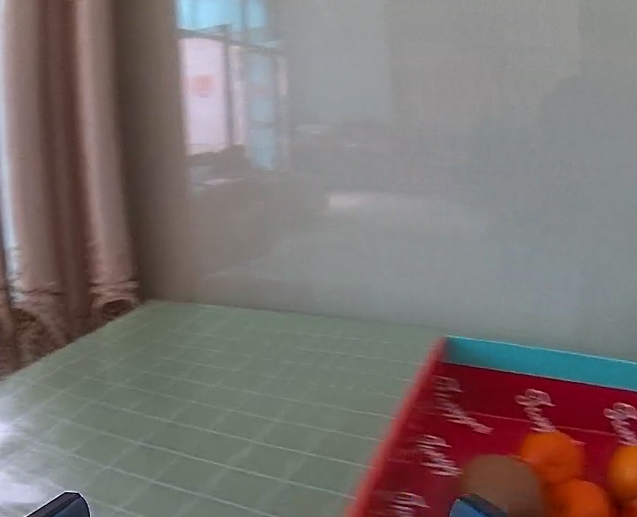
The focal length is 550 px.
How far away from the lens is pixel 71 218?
2.179ft

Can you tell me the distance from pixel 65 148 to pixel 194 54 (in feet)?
0.665

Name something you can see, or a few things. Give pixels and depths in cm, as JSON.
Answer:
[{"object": "brown kiwi", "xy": [504, 484], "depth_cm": 22.9}, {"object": "colourful cardboard box", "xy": [552, 366], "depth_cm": 36.1}]

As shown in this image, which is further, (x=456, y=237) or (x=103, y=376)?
(x=456, y=237)

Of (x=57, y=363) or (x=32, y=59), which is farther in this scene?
(x=32, y=59)

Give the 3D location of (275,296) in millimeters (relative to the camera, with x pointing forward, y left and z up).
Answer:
(667, 53, -46)

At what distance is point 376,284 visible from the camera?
0.618m

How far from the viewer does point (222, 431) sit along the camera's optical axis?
1.189 feet

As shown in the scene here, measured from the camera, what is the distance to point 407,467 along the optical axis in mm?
295

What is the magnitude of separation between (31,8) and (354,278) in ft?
1.726

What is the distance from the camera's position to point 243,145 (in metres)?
0.648

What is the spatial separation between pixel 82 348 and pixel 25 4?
440 mm

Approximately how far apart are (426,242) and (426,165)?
0.271ft

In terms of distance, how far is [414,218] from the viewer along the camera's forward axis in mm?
589

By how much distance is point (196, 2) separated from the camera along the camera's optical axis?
2.083 ft

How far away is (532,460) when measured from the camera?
0.269 m

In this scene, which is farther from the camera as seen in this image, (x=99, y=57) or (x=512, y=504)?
(x=99, y=57)

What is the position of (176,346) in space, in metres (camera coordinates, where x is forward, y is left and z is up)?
(0.518, 0.138, -0.083)
